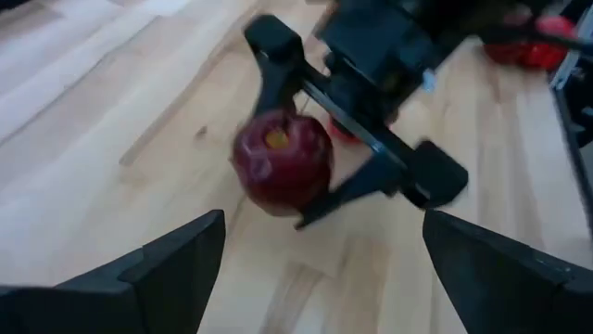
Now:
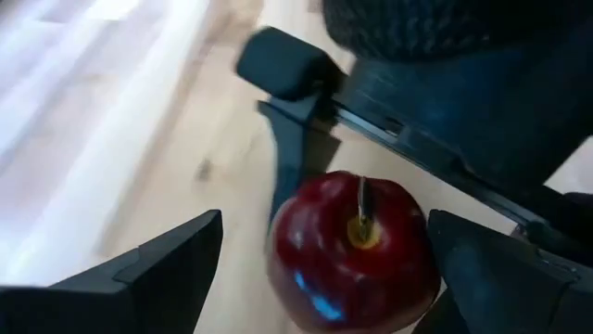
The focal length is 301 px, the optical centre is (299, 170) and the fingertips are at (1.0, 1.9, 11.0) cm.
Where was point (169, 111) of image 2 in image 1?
[186, 89]
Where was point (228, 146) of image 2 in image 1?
[221, 121]
